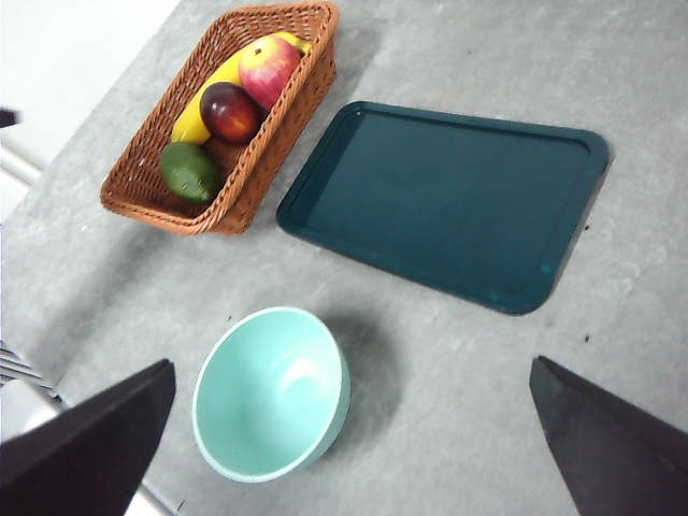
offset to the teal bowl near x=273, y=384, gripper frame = left by 6.5 cm, down by 16.7 cm, forward by 22.6 cm
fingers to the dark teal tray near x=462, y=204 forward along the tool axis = 28.5 cm
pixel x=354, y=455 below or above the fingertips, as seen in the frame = below
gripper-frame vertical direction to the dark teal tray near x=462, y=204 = down
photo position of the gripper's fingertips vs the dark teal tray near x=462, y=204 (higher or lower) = lower
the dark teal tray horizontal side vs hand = right
